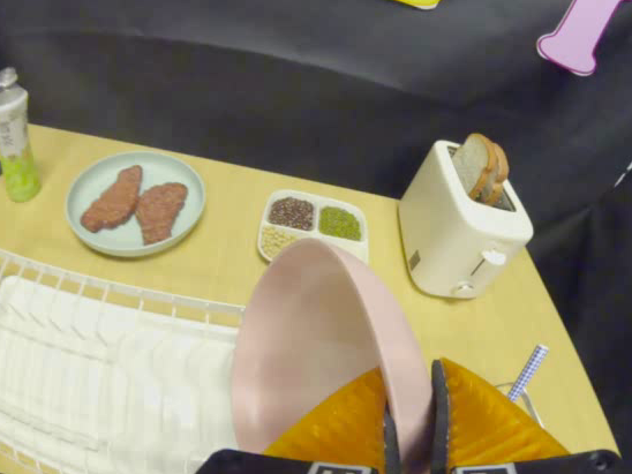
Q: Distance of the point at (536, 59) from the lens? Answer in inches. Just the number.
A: 21
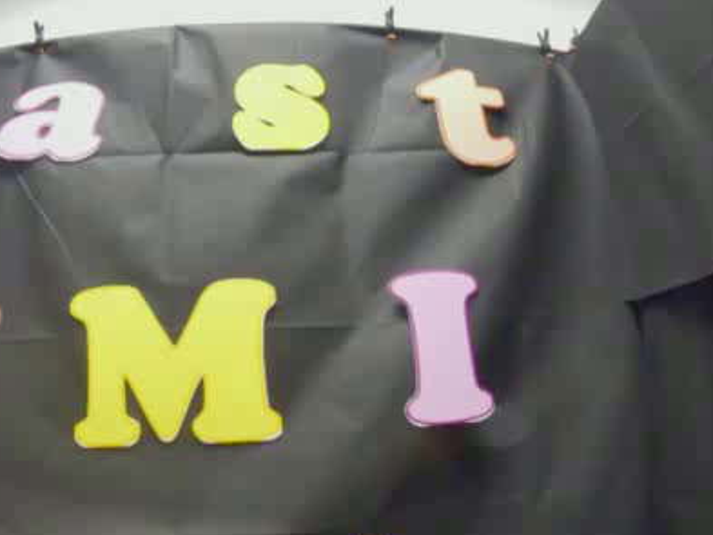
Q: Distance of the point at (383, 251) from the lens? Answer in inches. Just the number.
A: 41
